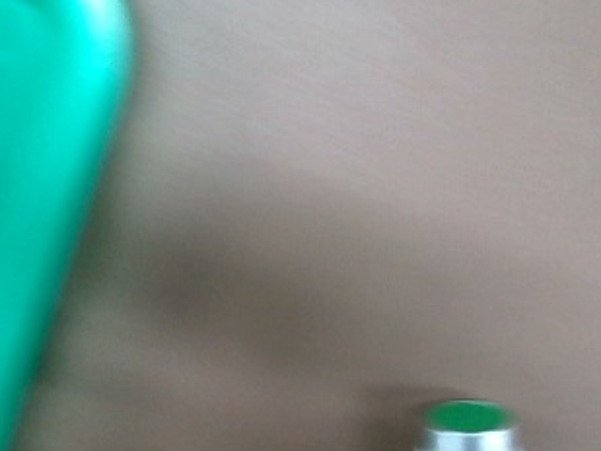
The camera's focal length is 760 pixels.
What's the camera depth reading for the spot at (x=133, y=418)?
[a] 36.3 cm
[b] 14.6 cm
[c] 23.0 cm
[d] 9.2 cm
c
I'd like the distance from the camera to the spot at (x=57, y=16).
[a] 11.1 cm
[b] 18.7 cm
b
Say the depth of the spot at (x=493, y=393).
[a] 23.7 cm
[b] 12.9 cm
a
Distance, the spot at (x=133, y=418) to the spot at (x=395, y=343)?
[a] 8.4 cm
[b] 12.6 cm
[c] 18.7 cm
a
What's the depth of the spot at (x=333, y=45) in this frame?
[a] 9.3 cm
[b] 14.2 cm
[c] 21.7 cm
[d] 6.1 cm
c
